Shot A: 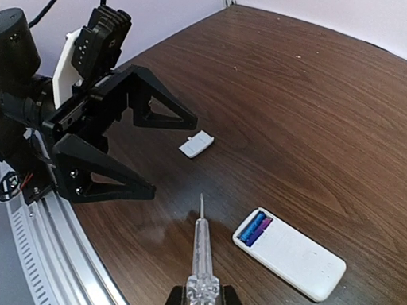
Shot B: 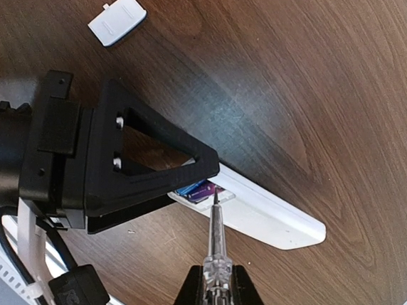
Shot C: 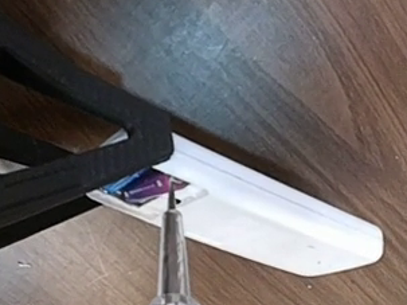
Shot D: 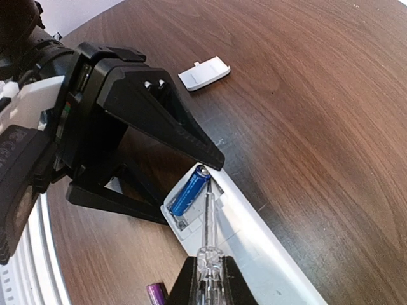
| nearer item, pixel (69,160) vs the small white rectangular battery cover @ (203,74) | pixel (69,160) |
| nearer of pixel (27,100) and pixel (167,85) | pixel (27,100) |
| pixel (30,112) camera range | 8.3 centimetres |
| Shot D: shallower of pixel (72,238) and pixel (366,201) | pixel (366,201) |
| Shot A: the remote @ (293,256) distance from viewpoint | 27.1 centimetres |
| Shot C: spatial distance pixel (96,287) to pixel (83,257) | 2.0 centimetres |
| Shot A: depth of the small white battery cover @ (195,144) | 42.4 centimetres |
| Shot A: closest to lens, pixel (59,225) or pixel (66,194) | pixel (66,194) |
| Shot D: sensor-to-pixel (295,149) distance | 16.5 centimetres |
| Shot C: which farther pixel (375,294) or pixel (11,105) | pixel (375,294) |
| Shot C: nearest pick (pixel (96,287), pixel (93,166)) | pixel (93,166) |
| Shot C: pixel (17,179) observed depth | 10.5 centimetres |
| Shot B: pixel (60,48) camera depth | 19.0 centimetres |
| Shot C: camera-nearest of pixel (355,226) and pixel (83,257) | pixel (355,226) |
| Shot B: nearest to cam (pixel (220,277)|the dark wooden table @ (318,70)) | pixel (220,277) |
